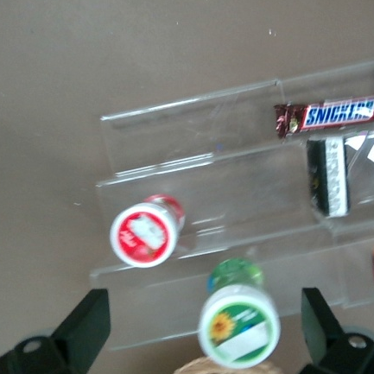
Operator: In the direction the gripper is pointing, how far off is the green gum near (238, 322)?
[A] 11.2 cm
[B] 6.7 cm
Robot: [B] 6.7 cm
Operator: Shift needed to aim at the green gum near (238, 322), excluding any forward motion?
[A] right: 1.7 cm; up: 5.6 cm
[B] right: 1.7 cm; down: 5.6 cm
Robot: [B] right: 1.7 cm; down: 5.6 cm
